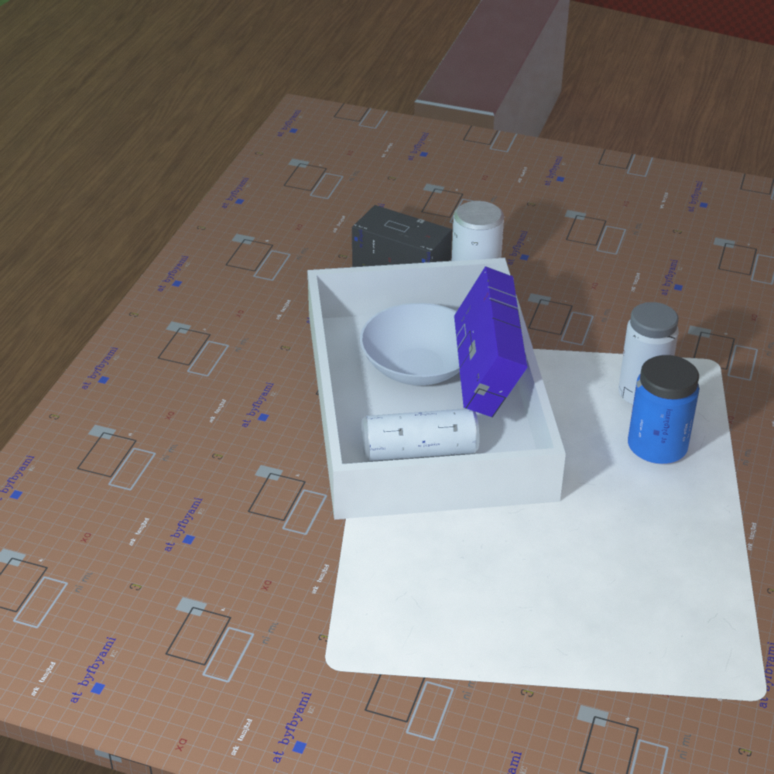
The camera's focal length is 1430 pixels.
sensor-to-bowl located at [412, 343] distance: 1.85 m.
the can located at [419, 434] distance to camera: 1.66 m.
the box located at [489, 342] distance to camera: 1.67 m.
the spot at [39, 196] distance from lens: 3.31 m.
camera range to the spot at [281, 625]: 1.50 m.
